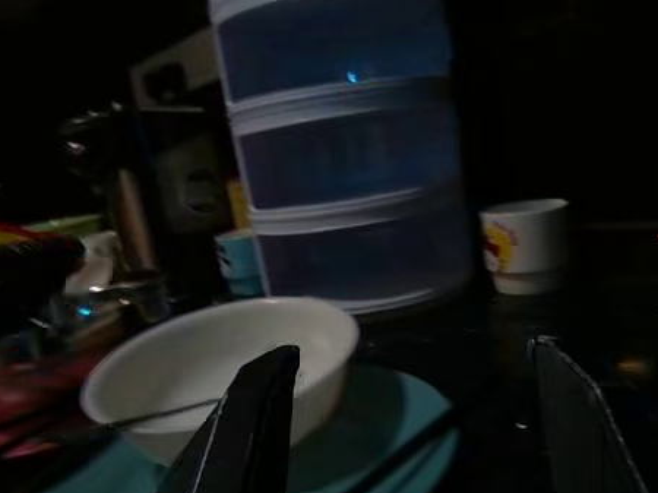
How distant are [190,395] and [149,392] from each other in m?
0.026

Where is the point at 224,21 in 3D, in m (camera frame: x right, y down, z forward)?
(-0.097, -0.212, 0.572)

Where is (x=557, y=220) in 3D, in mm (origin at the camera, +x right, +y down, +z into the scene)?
(215, -25, 541)

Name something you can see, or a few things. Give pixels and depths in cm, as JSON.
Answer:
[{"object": "plate", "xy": [385, 442], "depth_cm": 29.8}, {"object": "bowl", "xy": [225, 360], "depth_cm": 40.1}, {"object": "thin dark stick", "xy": [370, 479], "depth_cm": 26.9}]

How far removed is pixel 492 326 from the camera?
486mm

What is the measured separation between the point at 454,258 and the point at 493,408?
0.280 m

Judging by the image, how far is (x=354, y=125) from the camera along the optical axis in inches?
22.31

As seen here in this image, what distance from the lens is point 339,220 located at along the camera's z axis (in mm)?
547

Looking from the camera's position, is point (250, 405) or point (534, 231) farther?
point (534, 231)

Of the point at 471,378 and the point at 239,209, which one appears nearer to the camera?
the point at 471,378

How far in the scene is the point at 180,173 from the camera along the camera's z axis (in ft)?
2.684

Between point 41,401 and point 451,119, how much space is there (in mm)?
443

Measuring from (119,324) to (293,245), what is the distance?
21.2cm

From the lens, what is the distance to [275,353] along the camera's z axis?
0.341ft

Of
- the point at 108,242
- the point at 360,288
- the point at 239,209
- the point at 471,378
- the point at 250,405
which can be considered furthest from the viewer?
the point at 108,242

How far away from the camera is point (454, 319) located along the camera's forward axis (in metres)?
0.526

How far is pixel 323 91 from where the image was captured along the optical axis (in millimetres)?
536

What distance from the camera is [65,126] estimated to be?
0.761 m
